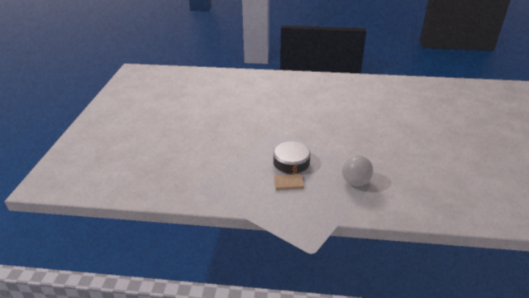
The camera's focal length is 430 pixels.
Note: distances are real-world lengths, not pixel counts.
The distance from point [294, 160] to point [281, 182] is 0.060 m.
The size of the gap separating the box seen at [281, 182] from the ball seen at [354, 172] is 0.085 m.
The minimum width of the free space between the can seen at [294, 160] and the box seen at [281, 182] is 0.007 m.
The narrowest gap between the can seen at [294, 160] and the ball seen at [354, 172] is 0.077 m.
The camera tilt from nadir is 54 degrees.
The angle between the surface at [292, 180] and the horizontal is 0 degrees.
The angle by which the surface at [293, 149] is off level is 0 degrees.
